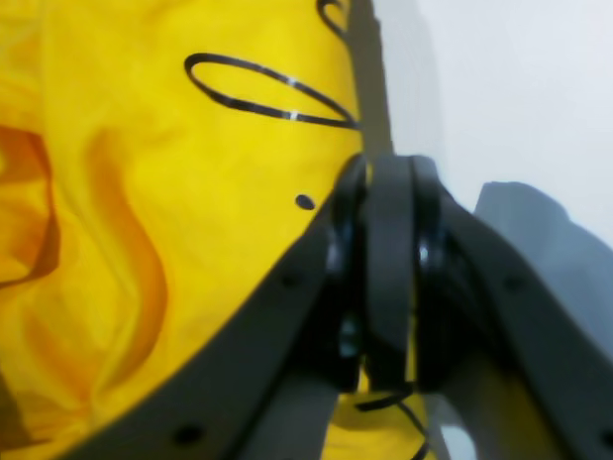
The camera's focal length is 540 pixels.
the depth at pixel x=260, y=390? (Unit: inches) Approximately 2.6 inches.
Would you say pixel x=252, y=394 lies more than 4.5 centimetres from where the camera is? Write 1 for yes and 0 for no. 1
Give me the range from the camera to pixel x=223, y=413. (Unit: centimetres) Roughly 6.2 centimetres.
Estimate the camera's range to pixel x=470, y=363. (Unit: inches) It's roughly 3.1 inches from the lens.
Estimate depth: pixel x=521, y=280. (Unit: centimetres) About 7.8 centimetres from the camera.
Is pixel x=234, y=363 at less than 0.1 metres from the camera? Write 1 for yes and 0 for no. 1
